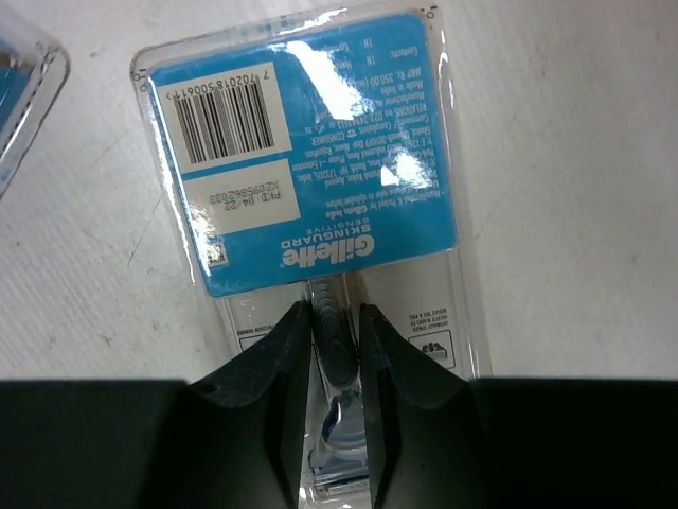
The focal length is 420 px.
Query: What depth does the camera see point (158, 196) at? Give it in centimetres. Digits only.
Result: 14.6
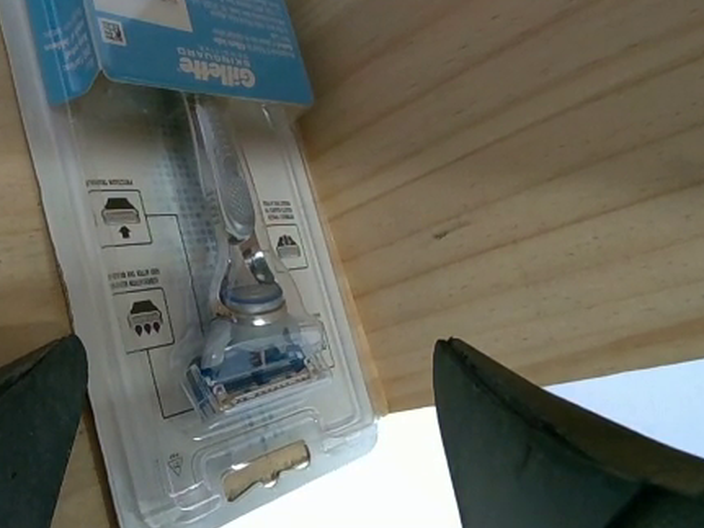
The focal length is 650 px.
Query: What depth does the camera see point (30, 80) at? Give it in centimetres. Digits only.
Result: 16.2
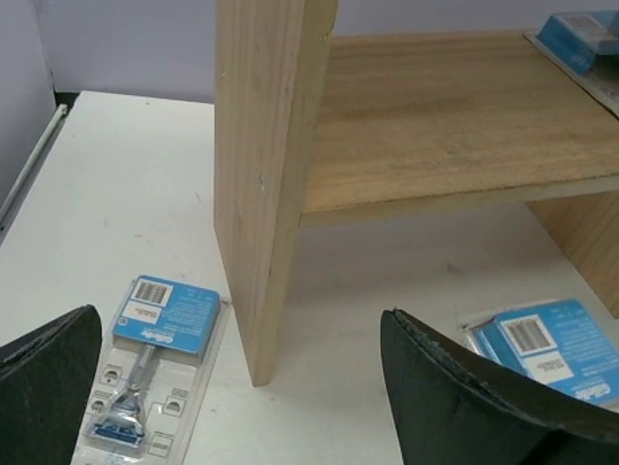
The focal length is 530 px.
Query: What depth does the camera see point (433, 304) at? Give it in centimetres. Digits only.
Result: 54.8
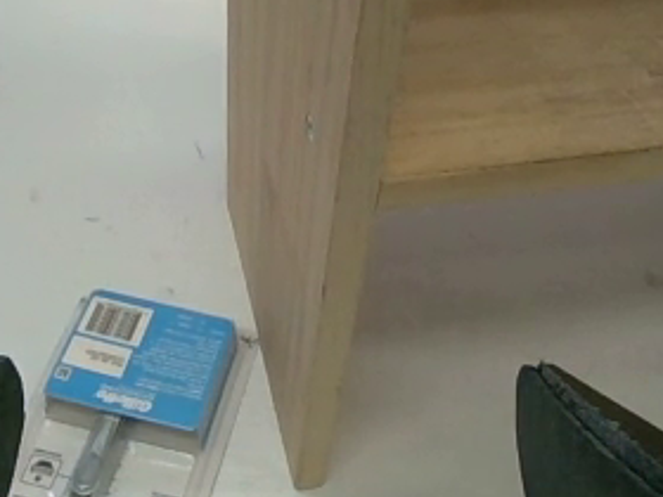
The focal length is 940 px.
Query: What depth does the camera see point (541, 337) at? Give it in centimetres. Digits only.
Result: 53.0
